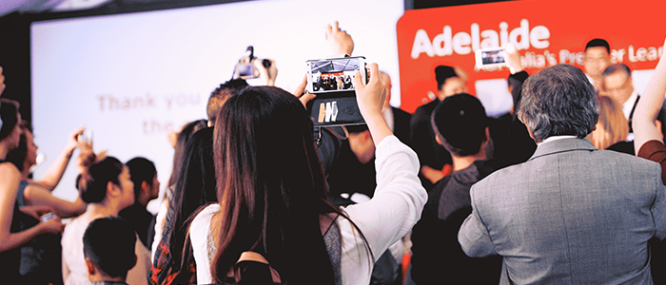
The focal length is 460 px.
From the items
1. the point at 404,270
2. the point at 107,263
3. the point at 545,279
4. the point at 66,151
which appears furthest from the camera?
the point at 66,151

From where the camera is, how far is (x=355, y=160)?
2902 millimetres

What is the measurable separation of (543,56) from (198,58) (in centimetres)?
220

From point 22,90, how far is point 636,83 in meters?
4.05

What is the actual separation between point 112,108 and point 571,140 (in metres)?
2.90

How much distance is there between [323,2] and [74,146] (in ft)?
6.55

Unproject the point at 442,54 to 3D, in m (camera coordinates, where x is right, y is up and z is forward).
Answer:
(0.65, 0.52, 2.71)

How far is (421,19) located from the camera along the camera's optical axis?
2.75m

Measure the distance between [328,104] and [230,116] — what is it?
491mm

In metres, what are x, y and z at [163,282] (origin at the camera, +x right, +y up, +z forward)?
(-0.48, -0.39, 1.28)

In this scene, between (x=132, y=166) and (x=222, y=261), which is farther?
(x=132, y=166)

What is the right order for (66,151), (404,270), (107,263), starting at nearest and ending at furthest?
(107,263) → (404,270) → (66,151)

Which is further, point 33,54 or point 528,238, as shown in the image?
point 33,54

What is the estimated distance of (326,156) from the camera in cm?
219

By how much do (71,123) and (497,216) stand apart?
300 centimetres

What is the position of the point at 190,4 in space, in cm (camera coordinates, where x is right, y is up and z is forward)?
(-98, 95, 314)

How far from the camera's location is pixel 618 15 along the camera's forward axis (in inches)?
101

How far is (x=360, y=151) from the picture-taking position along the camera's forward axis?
292cm

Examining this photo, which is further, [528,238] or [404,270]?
[404,270]

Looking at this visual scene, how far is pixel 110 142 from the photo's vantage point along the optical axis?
10.4 feet

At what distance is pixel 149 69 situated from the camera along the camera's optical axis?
316 centimetres

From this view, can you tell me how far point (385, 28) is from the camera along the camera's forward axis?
291 centimetres

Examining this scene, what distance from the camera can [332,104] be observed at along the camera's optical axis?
138cm
